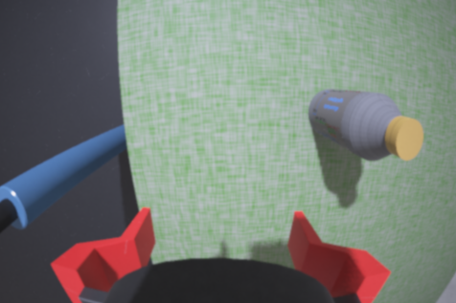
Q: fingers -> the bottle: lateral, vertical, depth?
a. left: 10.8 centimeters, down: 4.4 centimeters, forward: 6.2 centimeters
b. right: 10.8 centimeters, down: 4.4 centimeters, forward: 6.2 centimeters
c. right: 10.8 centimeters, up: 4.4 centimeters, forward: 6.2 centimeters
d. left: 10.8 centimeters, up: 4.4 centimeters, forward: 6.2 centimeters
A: c
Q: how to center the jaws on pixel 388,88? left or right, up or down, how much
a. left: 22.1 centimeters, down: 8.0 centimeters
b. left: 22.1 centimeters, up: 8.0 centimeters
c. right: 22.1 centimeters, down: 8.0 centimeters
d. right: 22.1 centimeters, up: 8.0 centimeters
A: d
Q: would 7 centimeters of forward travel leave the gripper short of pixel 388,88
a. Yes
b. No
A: a
